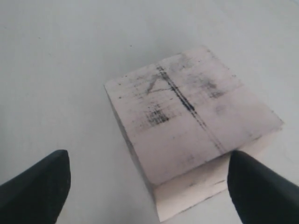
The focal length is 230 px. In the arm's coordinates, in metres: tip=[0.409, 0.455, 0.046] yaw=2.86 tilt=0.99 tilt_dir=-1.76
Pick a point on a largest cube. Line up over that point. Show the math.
Largest cube: at (187, 121)
Going straight down, the gripper lands at: (151, 167)
Offset right in the picture ≈ 0.020 m
Offset up in the picture ≈ 0.020 m
Picture right, in the arm's axes = (cos(yaw), sin(yaw)) = (cos(2.86), sin(2.86)) = (-0.961, 0.278)
Picture up, in the arm's axes = (-sin(yaw), cos(yaw)) = (-0.278, -0.961)
Move = offset right × picture right + offset up × picture up = 0.020 × (-0.961, 0.278) + 0.020 × (-0.278, -0.961) = (-0.025, -0.014) m
Target = tip + move = (0.409, 0.455) + (-0.025, -0.014) = (0.384, 0.441) m
Distance to move = √((-0.025)² + (-0.014)²) = 0.029 m
Lined up before moving (within 0.02 m)? 0.029 ≥ 0.02, so no
